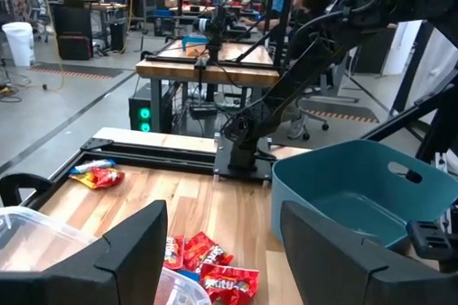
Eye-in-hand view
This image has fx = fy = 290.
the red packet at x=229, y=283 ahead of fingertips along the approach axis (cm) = 21.9
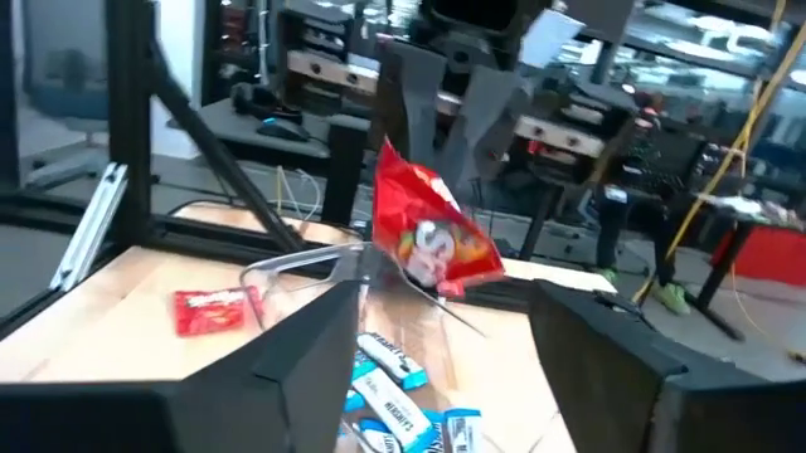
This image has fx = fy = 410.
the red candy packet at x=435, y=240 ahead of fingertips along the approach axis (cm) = 4.9
